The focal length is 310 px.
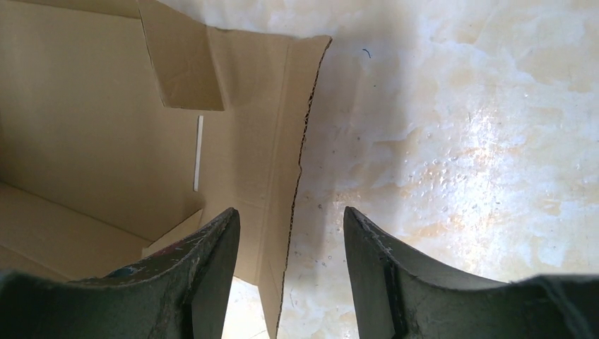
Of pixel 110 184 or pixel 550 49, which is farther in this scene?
pixel 110 184

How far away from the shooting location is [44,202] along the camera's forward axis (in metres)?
0.299

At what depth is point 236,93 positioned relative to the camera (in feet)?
0.684

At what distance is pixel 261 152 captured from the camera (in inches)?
8.36

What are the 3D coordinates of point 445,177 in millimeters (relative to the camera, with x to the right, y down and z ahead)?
(84, 4, 176)

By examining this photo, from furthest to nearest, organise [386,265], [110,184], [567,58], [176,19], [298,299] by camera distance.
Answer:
[110,184] > [298,299] > [176,19] > [567,58] > [386,265]

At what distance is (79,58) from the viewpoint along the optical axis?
249 millimetres

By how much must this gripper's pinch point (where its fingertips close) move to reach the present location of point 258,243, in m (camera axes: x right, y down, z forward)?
(-0.027, 0.033, 0.080)

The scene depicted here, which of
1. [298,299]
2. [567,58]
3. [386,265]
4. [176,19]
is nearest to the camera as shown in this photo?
[386,265]

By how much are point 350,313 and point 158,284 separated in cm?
18.5

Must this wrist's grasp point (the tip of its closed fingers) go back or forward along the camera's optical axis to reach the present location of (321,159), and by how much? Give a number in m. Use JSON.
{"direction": "forward", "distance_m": 0.050}

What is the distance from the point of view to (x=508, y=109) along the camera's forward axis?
0.158 metres

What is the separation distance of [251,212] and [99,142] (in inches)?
6.06

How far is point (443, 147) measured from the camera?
173 millimetres

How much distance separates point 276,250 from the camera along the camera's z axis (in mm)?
222

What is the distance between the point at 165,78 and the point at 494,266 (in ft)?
0.702

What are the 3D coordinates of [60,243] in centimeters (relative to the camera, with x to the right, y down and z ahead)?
(-19.4, 5.8, 24.5)

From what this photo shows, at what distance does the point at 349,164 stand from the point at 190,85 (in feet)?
0.351

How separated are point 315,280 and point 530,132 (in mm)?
160

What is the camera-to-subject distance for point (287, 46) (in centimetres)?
19.0

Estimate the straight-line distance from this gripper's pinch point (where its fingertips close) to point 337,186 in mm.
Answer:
59

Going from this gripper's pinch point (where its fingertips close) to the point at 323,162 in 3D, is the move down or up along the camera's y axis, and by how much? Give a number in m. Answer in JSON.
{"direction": "up", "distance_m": 0.026}

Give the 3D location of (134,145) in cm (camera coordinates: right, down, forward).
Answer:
(-13.6, -2.2, 25.0)

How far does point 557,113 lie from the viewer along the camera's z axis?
5.98 inches

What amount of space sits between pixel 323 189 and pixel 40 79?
27.3 cm

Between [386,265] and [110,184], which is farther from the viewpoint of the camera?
[110,184]

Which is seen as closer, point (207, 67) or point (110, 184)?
point (207, 67)
